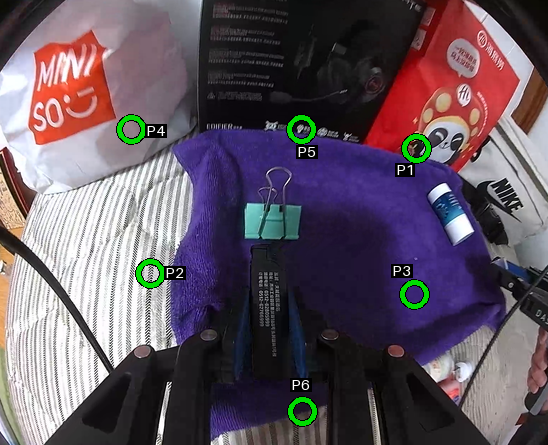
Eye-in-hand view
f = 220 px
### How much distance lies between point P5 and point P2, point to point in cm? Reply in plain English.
That's roughly 22 cm.

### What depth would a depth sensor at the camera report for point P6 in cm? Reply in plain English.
10 cm from the camera.

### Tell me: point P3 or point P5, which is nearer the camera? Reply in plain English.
point P3

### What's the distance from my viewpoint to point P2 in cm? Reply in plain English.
14 cm.

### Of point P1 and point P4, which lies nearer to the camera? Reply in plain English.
I'd say point P4.

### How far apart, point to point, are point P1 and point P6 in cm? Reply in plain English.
It comes to 32 cm.

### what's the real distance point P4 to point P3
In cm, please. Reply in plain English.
roughly 29 cm

